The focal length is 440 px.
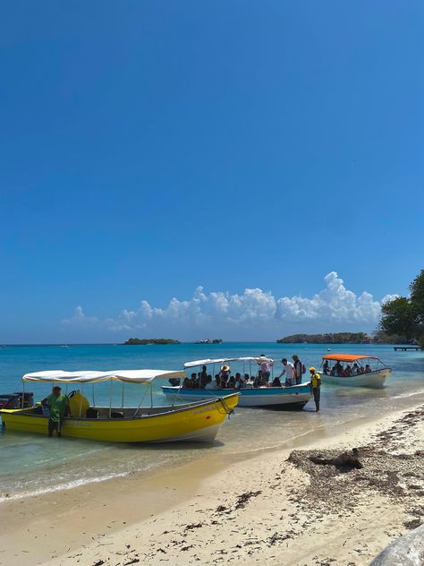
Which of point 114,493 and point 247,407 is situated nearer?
point 114,493

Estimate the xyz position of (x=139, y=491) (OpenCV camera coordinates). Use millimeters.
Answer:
(-1497, 4270, 9023)

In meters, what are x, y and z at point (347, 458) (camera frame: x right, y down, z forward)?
(2.77, 3.59, 8.98)

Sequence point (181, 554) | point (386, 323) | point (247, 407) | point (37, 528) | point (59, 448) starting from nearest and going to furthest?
point (181, 554) → point (37, 528) → point (59, 448) → point (247, 407) → point (386, 323)

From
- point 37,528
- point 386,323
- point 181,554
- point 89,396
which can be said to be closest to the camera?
point 181,554

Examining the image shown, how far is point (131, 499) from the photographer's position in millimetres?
8492

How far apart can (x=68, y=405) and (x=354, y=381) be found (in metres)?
22.0

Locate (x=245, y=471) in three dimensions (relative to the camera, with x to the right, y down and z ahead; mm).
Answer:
(760, 4268, 9961)

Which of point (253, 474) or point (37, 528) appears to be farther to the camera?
point (253, 474)

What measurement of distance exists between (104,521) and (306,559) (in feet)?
12.5

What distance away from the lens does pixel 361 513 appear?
6.38 metres

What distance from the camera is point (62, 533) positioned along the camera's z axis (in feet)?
22.8

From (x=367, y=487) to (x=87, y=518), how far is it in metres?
4.87

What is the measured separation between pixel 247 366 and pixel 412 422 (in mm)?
42470

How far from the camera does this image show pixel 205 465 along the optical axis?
1098 cm

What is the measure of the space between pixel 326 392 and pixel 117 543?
80.3 feet

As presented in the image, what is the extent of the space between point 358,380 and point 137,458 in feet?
73.2

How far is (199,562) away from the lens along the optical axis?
17.5ft

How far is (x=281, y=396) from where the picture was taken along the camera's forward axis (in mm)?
20156

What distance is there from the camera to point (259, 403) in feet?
67.6

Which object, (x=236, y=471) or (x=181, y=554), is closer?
(x=181, y=554)

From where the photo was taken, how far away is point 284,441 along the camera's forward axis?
13.6 metres

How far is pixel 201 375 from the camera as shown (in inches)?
880
